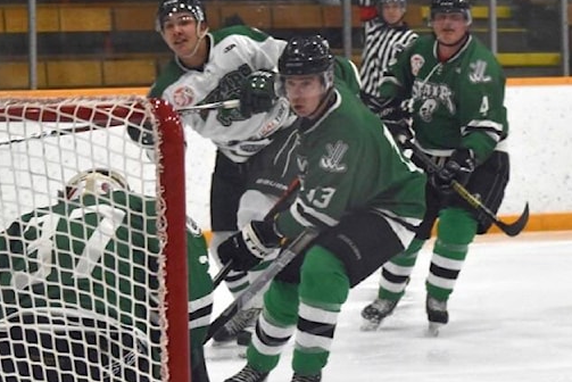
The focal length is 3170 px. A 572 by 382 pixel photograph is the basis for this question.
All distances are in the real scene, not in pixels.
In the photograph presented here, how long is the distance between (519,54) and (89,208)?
9.78m

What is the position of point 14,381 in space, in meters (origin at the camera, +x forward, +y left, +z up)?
(4.90, 0.42, -0.29)

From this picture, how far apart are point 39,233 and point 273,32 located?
9071mm

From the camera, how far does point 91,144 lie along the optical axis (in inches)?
189

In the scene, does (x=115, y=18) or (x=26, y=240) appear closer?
(x=26, y=240)

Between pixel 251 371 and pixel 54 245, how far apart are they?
2532 mm

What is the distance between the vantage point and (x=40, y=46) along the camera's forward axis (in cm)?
1332

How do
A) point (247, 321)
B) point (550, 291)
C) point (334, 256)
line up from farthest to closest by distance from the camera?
point (550, 291)
point (247, 321)
point (334, 256)

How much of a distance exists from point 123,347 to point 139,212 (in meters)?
0.29

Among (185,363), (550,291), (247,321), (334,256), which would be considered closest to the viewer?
(185,363)

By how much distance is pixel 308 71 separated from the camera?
22.6 ft

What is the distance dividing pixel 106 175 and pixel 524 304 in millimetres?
5223

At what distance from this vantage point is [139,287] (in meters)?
4.92

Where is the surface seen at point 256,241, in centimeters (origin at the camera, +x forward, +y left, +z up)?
(699, 7, -11)

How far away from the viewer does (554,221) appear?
47.2 feet

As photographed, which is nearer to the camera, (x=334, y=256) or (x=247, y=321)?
(x=334, y=256)

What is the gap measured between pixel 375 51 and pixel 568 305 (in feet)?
9.88

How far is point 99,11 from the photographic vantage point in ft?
44.5

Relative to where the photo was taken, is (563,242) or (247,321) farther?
(563,242)

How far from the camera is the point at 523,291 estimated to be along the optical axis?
1075cm

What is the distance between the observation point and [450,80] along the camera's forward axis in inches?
374

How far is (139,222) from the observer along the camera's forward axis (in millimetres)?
4956

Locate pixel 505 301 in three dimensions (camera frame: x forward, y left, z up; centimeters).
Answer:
(1032, -71, -36)
